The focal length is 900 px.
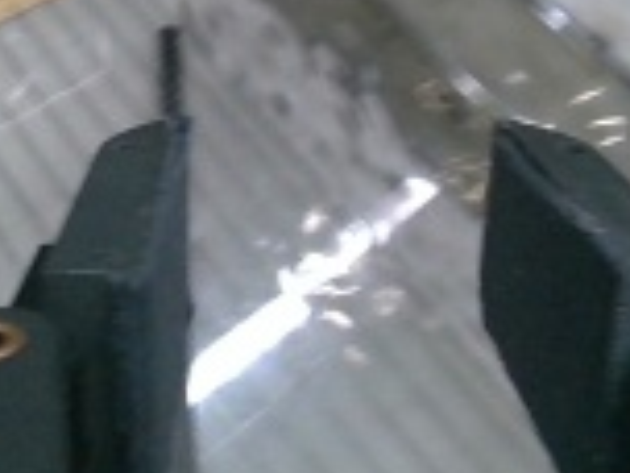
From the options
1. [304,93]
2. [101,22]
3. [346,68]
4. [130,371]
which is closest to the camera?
[130,371]

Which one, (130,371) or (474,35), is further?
(474,35)

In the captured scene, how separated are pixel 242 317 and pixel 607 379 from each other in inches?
6.20

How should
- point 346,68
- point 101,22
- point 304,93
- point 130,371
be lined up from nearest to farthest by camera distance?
point 130,371 → point 346,68 → point 304,93 → point 101,22

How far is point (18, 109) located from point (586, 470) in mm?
208

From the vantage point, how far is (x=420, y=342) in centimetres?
23.0

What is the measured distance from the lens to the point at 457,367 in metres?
0.228

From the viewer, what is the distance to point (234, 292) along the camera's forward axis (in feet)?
0.757

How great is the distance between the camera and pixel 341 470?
214 millimetres

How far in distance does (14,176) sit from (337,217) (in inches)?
3.49

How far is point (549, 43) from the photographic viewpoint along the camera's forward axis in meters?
0.193

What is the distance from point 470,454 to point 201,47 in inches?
5.33

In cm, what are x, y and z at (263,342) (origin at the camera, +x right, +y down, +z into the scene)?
(-1.3, 2.6, 22.5)

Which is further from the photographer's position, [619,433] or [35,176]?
[35,176]

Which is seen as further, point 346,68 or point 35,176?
point 35,176

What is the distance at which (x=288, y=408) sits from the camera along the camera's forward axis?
219 mm

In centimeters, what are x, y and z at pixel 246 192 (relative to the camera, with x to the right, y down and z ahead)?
(-1.9, -1.2, 24.4)

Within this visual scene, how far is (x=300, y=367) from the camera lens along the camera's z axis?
22.4cm

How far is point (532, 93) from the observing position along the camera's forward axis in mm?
206

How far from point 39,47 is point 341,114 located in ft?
0.331

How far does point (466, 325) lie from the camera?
8.95 inches

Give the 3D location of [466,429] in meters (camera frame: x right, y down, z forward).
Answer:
(0.035, 0.045, 0.222)
